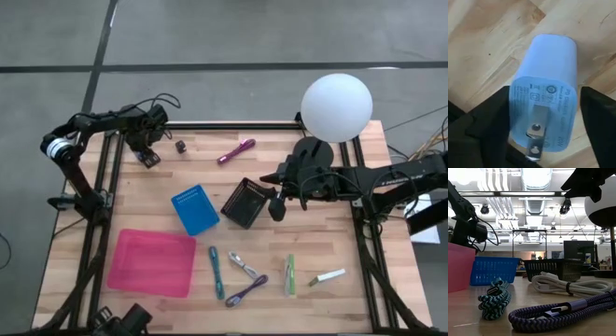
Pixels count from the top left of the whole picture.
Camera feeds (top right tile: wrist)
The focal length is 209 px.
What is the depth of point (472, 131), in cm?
6.1
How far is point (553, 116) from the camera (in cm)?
8.5
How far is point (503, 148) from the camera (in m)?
0.086
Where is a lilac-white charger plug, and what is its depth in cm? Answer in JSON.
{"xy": [545, 80], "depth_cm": 8.0}
